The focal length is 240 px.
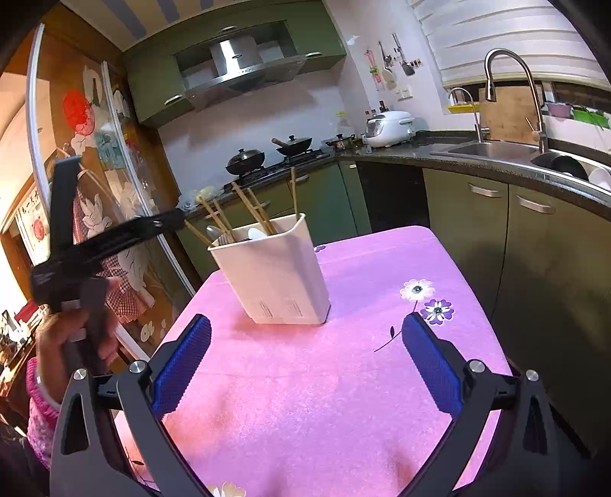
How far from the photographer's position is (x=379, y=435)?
171 mm

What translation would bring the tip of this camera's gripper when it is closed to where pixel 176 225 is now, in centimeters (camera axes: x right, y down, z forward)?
(-12.0, -6.1, 6.6)

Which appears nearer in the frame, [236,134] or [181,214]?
[181,214]

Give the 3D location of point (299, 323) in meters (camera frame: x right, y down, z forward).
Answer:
(-0.006, 0.112, 0.359)

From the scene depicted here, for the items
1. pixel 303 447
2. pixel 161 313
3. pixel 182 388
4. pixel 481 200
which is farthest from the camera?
pixel 161 313

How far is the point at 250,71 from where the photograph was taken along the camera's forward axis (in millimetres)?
1267

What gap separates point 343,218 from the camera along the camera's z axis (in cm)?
179.0

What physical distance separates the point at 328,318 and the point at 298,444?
0.648 ft

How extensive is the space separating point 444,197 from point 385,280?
1.951 ft

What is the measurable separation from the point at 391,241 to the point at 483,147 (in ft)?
2.613

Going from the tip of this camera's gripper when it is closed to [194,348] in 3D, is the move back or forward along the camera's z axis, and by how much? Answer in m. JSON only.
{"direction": "back", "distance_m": 0.034}

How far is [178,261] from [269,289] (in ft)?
4.486

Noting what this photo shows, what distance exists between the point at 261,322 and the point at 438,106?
1.508 meters

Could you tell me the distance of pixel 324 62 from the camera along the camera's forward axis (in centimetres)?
153.2

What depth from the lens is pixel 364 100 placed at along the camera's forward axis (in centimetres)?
160.6

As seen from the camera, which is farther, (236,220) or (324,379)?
(236,220)

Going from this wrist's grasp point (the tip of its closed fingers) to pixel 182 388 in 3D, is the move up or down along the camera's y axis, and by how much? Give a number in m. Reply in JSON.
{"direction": "down", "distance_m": 0.021}

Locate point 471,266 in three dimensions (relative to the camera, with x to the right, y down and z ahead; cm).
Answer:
(64.0, 5.3, 73.4)

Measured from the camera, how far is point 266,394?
25.8cm

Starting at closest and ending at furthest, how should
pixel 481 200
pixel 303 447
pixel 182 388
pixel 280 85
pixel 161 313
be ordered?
pixel 182 388
pixel 303 447
pixel 481 200
pixel 161 313
pixel 280 85

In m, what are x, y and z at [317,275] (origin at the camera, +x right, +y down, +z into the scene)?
(0.019, 0.032, 0.327)

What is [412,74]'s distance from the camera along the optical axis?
1081 mm

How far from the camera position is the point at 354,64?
1.429 meters

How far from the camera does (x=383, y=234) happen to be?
52.2cm

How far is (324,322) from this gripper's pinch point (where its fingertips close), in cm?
22.9

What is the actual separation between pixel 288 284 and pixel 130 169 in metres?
1.387
